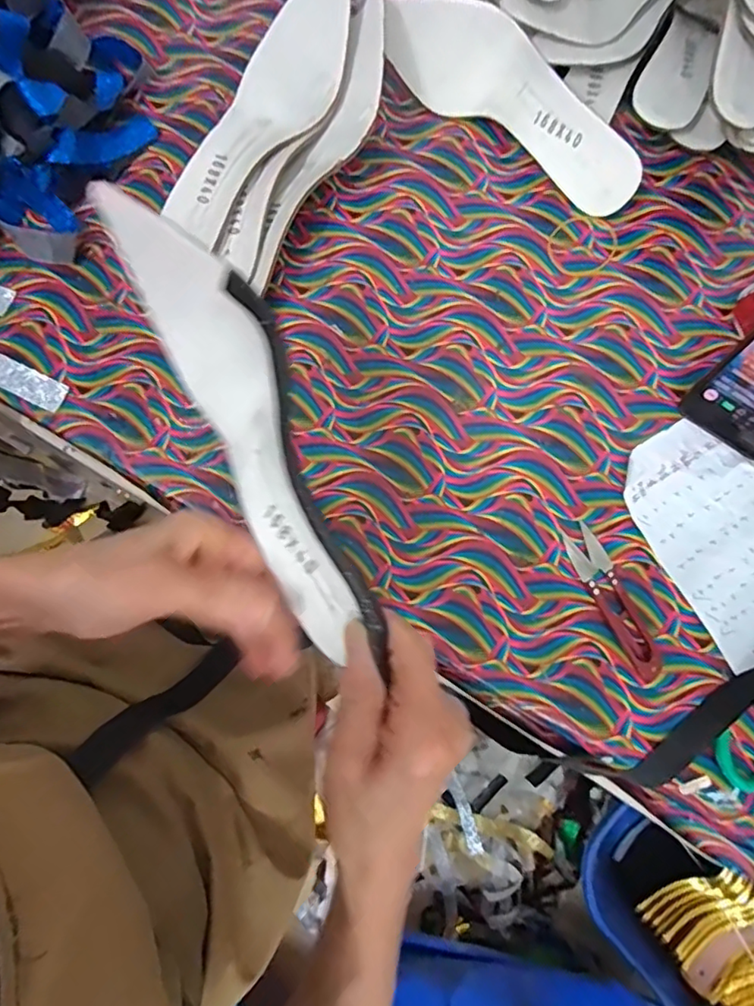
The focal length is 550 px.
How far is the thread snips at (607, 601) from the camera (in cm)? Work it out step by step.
Edge pixels: (564, 532), (652, 680)
Real span: about 12.6 cm
Span in pixels = sqrt((652 - 564)^2 + (680 - 532)^2) = 172 px
Depth = focal length * real span / span in pixels = 550 * 12.6 / 172 = 40.3 cm
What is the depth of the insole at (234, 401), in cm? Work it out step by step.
Edge pixels: (158, 215), (388, 684)
Real span: about 27.3 cm
Span in pixels = sqrt((388 - 158)^2 + (684 - 215)^2) = 522 px
Depth = focal length * real span / span in pixels = 550 * 27.3 / 522 = 28.8 cm
